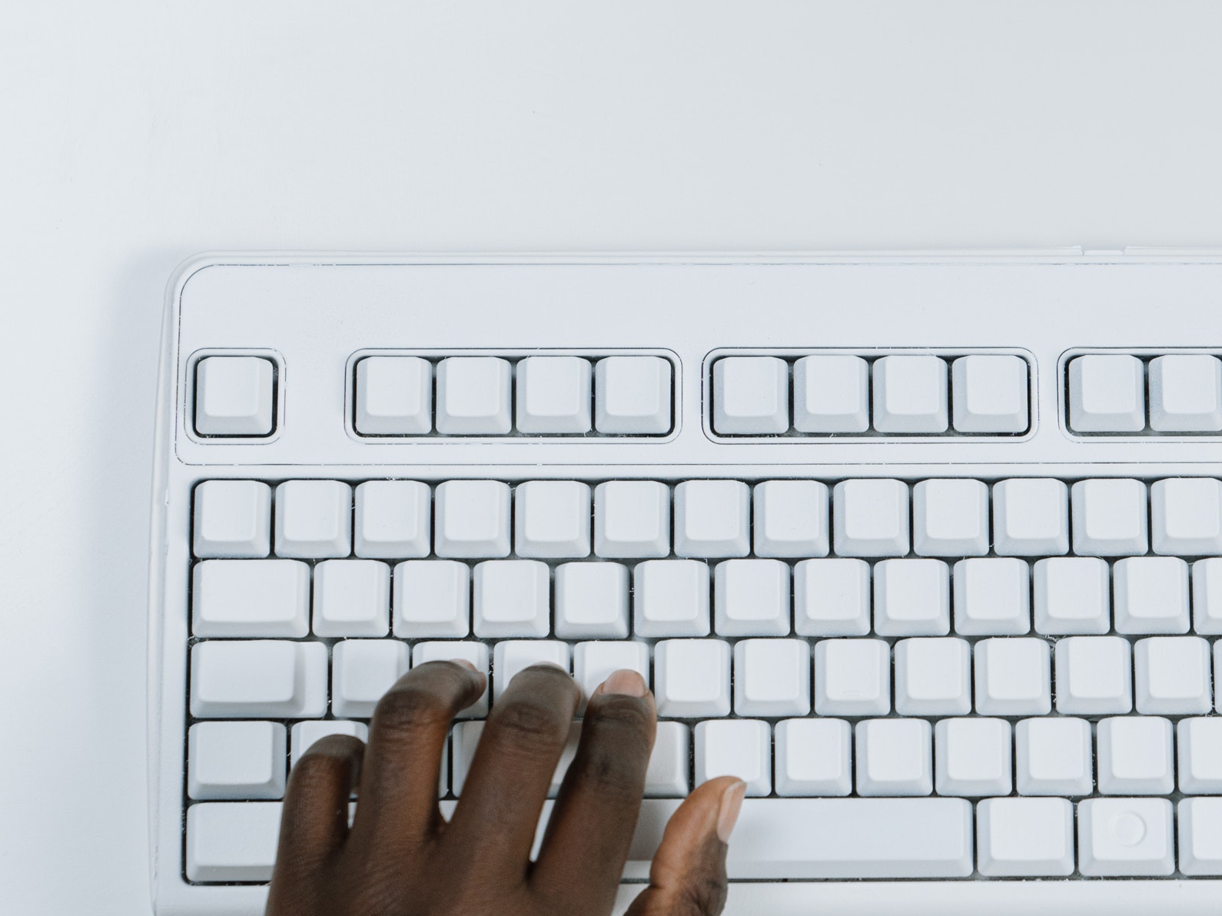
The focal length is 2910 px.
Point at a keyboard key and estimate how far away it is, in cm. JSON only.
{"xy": [851, 841], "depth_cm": 68.3}
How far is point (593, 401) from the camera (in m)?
0.697
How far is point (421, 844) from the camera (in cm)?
66.8
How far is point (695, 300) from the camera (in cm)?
70.1
